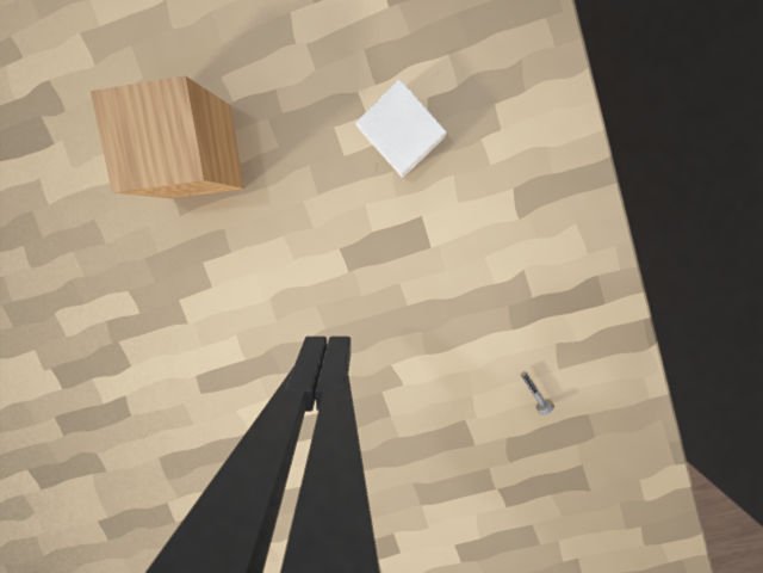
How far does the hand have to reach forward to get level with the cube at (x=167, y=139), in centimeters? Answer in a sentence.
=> In the pointing direction, the distance still to close between the jaws and the cube at (x=167, y=139) is 6.1 centimeters.
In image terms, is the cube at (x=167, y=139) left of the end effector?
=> yes
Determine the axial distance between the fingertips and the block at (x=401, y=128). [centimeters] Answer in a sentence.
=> The gripper's remaining advance to be level with the block at (x=401, y=128) is 8.0 centimeters.
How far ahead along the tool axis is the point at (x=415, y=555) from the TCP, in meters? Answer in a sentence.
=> For the fingertips to be even with the point at (x=415, y=555), the arm must advance 0.057 meters.
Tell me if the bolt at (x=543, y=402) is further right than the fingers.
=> yes
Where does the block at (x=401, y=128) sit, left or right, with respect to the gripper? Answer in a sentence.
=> To bring the tool in line with the block at (x=401, y=128), nudge it right.
